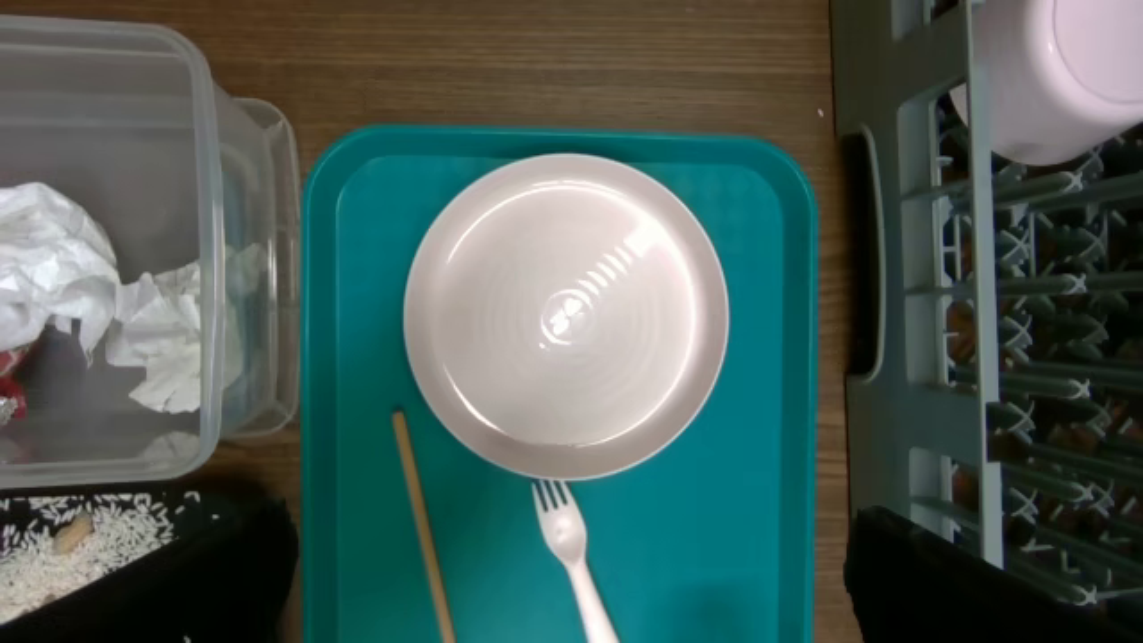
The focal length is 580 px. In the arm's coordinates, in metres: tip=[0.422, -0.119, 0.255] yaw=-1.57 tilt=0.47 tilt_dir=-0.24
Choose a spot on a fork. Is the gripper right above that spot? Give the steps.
Fork: pixel (558, 509)
Where the gripper would land: (519, 380)
Error right in the image ≈ 0.024 m
Error up in the image ≈ -0.077 m
Image right, in the arm's axes = (cos(yaw), sin(yaw)) = (cos(-1.57), sin(-1.57)) = (0.001, -1.000)
Image up, in the arm's axes = (-sin(yaw), cos(yaw)) = (1.000, 0.001)
Move = error right · image right + error up · image up = 0.024 · (0.001, -1.000) + (-0.077) · (1.000, 0.001) = (-0.077, -0.024) m
New position = tip + move = (0.422, -0.119) + (-0.077, -0.024) = (0.345, -0.143) m
Length of the move = √((-0.077)² + (-0.024)²) = 0.081 m
Lined up (within 0.02 m)? 0.081 ≥ 0.02, so no
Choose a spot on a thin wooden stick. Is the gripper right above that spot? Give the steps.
Thin wooden stick: pixel (399, 413)
Where the gripper would land: (519, 380)
Error right in the image ≈ -0.070 m
Error up in the image ≈ -0.019 m
Image right, in the arm's axes = (cos(yaw), sin(yaw)) = (cos(-1.57), sin(-1.57)) = (0.001, -1.000)
Image up, in the arm's axes = (-sin(yaw), cos(yaw)) = (1.000, 0.001)
Move = error right · image right + error up · image up = -0.070 · (0.001, -1.000) + (-0.019) · (1.000, 0.001) = (-0.019, 0.070) m
New position = tip + move = (0.422, -0.119) + (-0.019, 0.070) = (0.403, -0.049) m
Length of the move = √((-0.019)² + 0.070²) = 0.073 m
Lined up (within 0.02 m)? 0.073 ≥ 0.02, so no
